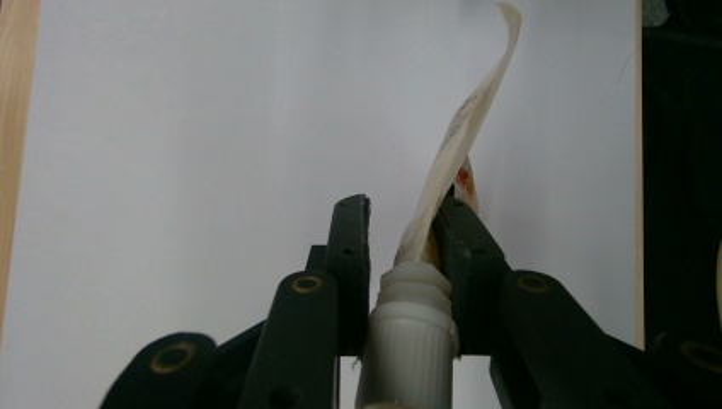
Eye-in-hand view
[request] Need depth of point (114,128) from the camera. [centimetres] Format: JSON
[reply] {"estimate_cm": 31.1}
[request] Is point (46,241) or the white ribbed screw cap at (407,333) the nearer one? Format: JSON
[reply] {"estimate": "white ribbed screw cap at (407,333)"}
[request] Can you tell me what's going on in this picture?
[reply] A dark robotic gripper with a white ribbed plastic piece between its jaws is seen over a plain white surface, with a thin, cream-coloured packet-like item by its right jaw.
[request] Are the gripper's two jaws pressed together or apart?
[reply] They are apart, with a gap between them.
